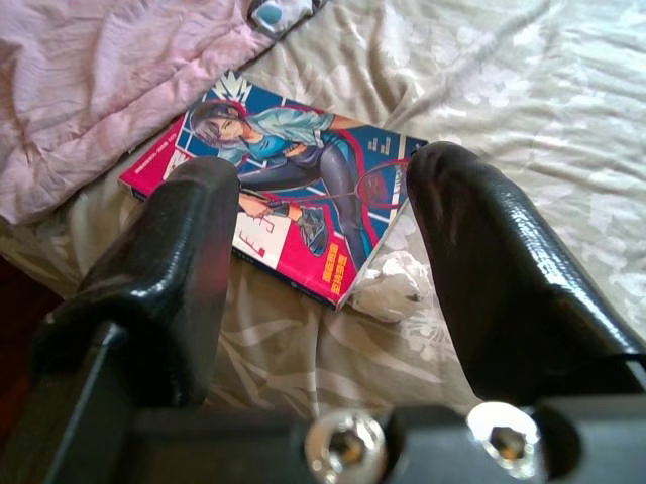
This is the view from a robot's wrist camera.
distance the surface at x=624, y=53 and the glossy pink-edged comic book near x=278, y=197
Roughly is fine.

0.39 m

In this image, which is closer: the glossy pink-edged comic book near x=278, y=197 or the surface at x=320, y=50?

the glossy pink-edged comic book near x=278, y=197

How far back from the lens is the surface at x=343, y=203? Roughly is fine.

0.30 m

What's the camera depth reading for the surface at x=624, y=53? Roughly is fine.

0.40 m

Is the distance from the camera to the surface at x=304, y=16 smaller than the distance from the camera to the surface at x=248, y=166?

no

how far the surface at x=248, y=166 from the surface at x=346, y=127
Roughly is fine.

0.09 m

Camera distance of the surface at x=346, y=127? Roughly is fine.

0.33 m

